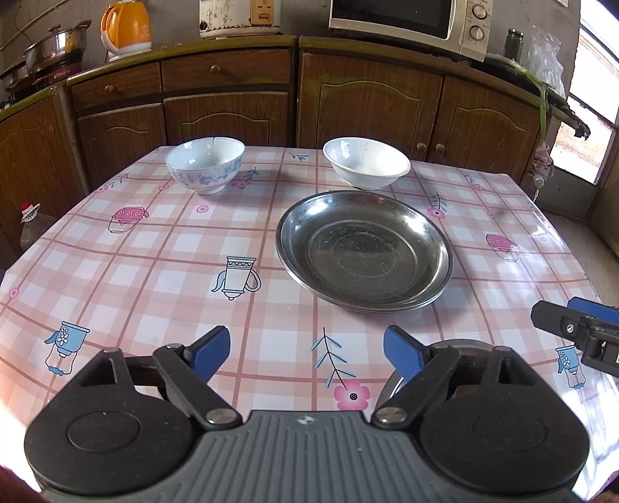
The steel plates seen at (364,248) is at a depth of 36 cm.
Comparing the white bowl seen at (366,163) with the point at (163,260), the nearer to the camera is the point at (163,260).
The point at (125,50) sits 60 cm from the camera.
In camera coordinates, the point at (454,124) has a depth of 66 cm.
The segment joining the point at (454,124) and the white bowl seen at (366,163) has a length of 39 cm.
